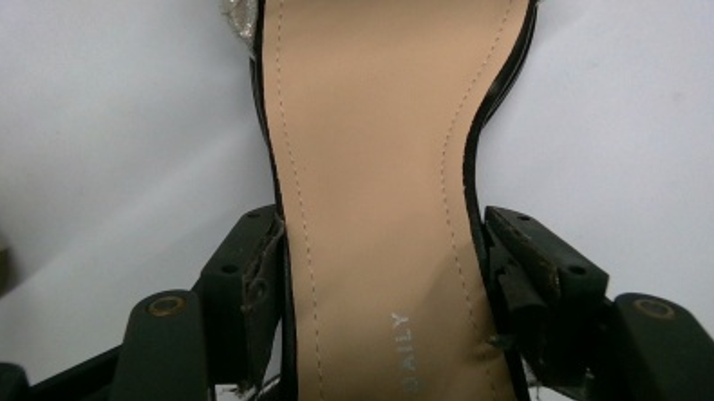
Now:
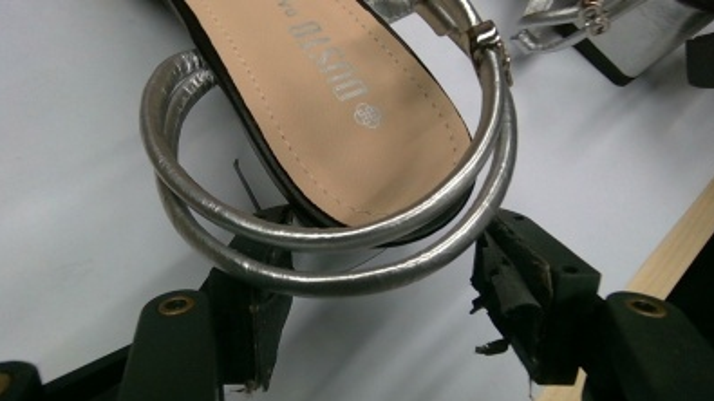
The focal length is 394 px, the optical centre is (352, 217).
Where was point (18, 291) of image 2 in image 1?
[177, 272]
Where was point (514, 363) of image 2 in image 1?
hidden
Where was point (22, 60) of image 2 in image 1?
[130, 16]
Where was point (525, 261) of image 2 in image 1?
on the gripper
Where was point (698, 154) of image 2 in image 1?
out of view
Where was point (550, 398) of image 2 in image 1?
hidden
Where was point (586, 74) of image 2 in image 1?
out of view
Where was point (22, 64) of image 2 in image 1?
[130, 21]
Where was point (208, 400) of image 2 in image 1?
on the gripper
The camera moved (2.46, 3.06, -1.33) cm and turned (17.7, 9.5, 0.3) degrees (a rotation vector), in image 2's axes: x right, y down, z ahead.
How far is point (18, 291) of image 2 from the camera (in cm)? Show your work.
Same point in image 1: (177, 272)
Lens distortion: small
With the camera's turn undone = (177, 272) rotated by (-17.7, -9.5, -0.3) degrees = (67, 421)
Parallax in y = 421 − 291 = 130 px
Pixels from centre = 421 − 217 = 204 px
Depth = (focal length × move down − pixels from centre × move ahead) ÷ parallax = (394 × 3.06 − 204 × (-1.33)) ÷ 130 = (1205.64 − (-271.32)) ÷ 130 = 1476.96 ÷ 130 = 11.4 cm
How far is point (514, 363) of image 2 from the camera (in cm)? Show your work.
Same point in image 1: hidden, so can't triangulate
Depth by eye ≈ 13.8 cm
